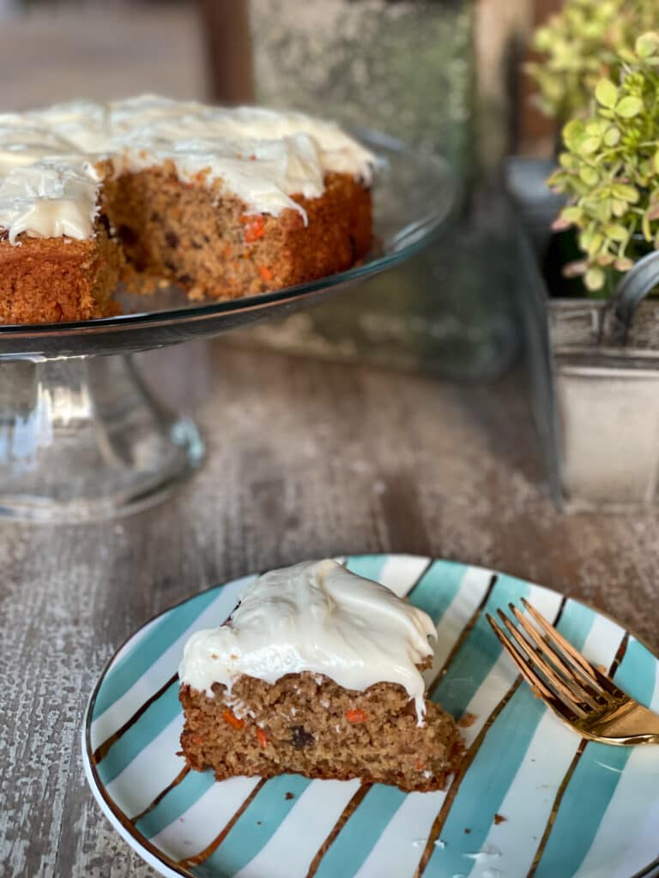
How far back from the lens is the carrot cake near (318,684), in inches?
19.4 in
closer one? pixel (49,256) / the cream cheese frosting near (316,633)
The cream cheese frosting near (316,633)
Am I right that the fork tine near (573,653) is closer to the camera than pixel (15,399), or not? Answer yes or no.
Yes
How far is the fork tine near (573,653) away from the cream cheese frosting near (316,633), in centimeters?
10.4 cm
